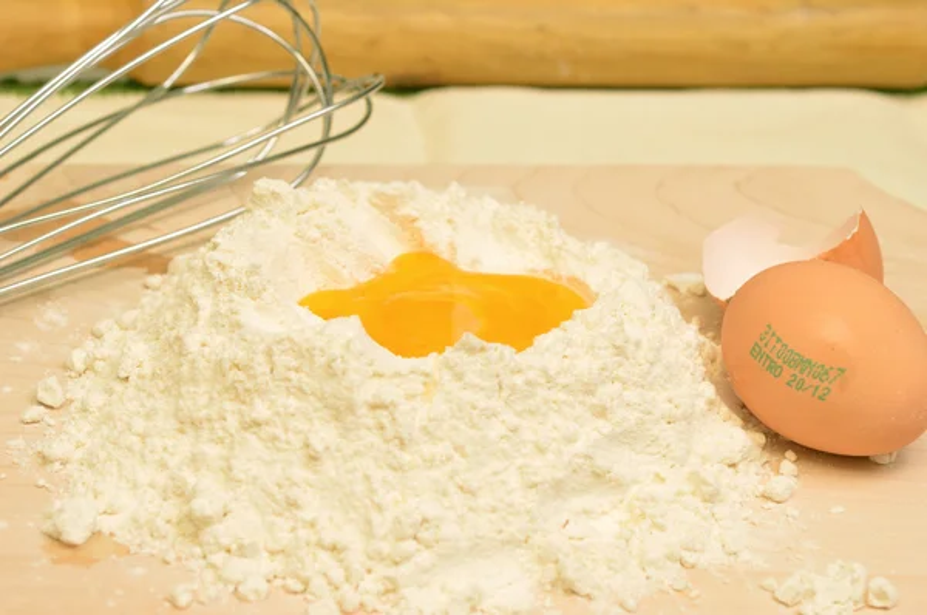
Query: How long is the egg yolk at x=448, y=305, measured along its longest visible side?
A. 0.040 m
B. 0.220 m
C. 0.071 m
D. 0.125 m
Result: C.
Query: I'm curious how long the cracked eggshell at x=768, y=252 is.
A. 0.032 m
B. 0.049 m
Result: B.
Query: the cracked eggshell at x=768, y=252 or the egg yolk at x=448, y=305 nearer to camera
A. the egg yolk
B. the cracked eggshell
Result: A.
